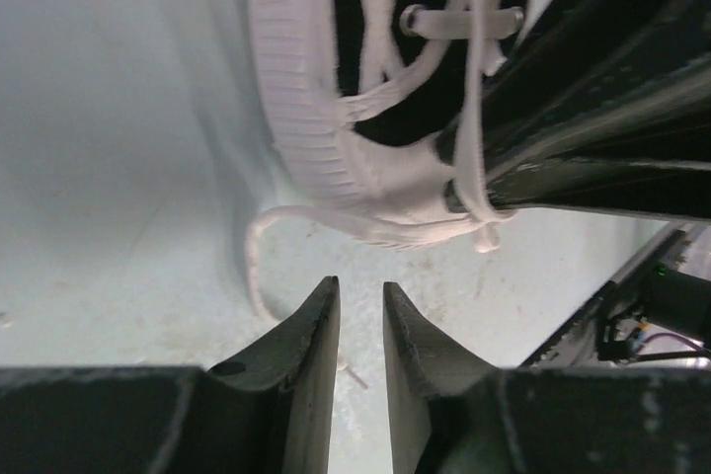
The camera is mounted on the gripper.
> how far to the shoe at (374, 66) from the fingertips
2.9 inches
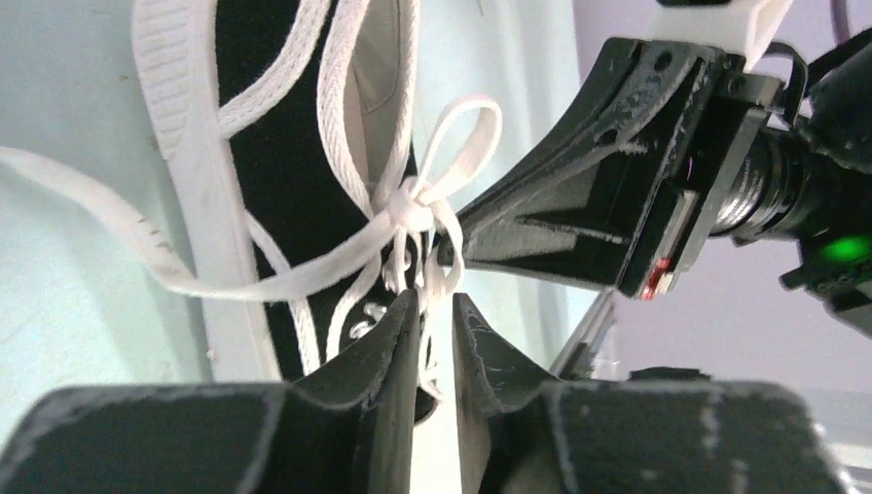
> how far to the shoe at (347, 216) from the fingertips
1.6 inches
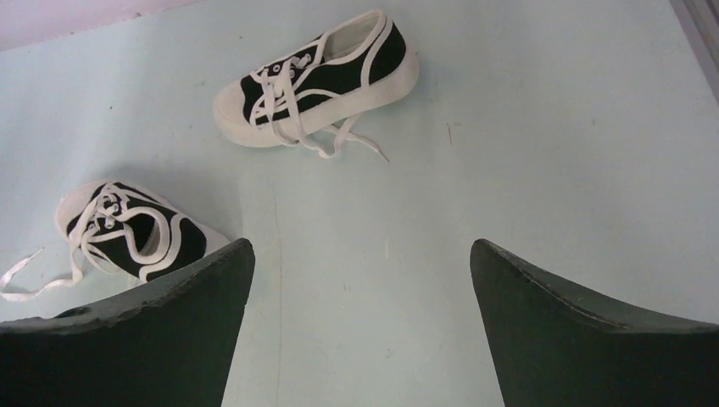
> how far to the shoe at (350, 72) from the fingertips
10.7 inches
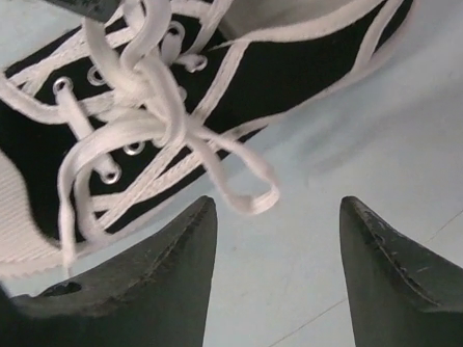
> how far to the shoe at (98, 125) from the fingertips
3.4 inches
